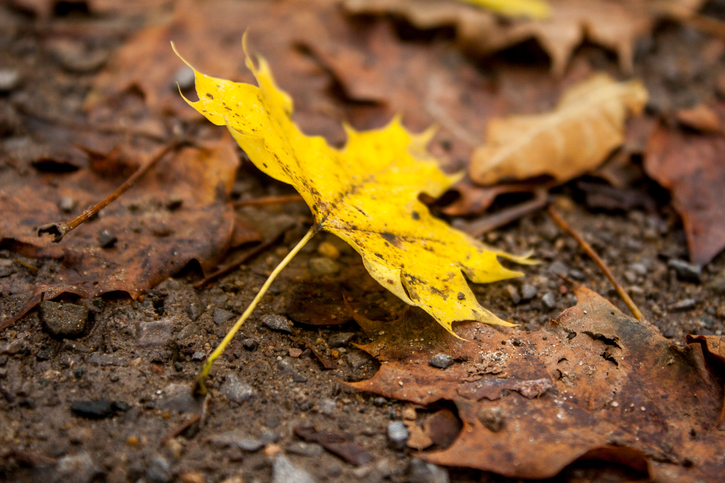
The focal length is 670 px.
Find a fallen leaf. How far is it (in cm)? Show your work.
Location: (365, 196)
Edges: (197, 72), (509, 323)
Span in the image = sqrt((509 - 197)**2 + (323 - 72)**2) = 400 px
Actual span ~ 11.5 cm
Distance = focal length * actual span / span in the image = 670 * 11.5 / 400 = 19.3 cm
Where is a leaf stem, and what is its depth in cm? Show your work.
Location: (246, 314)
Edges: (191, 392), (313, 225)
Span in the image = sqrt((313 - 191)**2 + (392 - 225)**2) = 207 px
Actual span ~ 5.2 cm
Distance = focal length * actual span / span in the image = 670 * 5.2 / 207 = 16.8 cm
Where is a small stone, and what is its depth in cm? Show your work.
Location: (64, 318)
Edges: (40, 312), (85, 324)
Span in the image = sqrt((85 - 40)**2 + (324 - 312)**2) = 47 px
Actual span ~ 1.3 cm
Distance = focal length * actual span / span in the image = 670 * 1.3 / 47 = 18.5 cm
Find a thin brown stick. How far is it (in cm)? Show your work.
Location: (104, 202)
Edges: (38, 235), (184, 143)
Span in the image = sqrt((184 - 38)**2 + (235 - 143)**2) = 173 px
Actual span ~ 5.1 cm
Distance = focal length * actual span / span in the image = 670 * 5.1 / 173 = 19.8 cm
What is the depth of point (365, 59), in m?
0.291
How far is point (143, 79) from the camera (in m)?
0.273
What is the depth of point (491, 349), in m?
0.186
